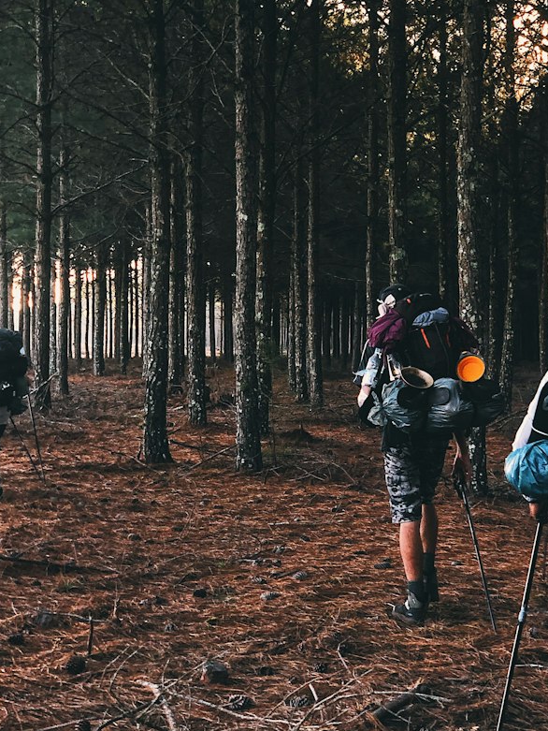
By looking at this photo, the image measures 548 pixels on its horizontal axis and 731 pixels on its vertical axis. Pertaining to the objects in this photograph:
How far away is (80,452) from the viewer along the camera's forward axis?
14.2 m

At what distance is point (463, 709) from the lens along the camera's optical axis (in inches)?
180

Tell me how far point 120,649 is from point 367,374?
2.60 metres

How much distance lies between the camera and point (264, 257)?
13.3 meters

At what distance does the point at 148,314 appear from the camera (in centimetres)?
1346

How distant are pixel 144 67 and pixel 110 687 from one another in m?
15.8

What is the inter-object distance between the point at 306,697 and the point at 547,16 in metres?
14.4

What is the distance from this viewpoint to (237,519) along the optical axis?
9.67m

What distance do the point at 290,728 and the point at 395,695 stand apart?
69cm

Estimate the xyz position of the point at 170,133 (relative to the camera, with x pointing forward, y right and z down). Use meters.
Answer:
(12.94, -1.53, -3.46)

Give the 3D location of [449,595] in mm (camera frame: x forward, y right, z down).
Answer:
(6752, 1409, 1848)

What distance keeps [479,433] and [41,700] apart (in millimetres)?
6817

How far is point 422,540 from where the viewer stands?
20.5 feet

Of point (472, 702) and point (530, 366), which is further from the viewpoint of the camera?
point (530, 366)

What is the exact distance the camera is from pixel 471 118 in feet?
33.2

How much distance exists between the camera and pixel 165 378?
42.5 feet

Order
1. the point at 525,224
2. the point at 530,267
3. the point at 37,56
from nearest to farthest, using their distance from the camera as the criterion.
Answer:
the point at 37,56
the point at 525,224
the point at 530,267

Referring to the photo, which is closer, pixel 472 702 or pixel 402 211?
pixel 472 702

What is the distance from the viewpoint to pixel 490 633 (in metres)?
5.85

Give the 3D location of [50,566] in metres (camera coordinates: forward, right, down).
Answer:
(7.73, -1.96, 1.78)

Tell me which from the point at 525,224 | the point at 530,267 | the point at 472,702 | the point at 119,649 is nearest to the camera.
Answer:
the point at 472,702

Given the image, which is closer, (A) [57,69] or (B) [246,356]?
(B) [246,356]

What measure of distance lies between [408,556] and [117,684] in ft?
7.33
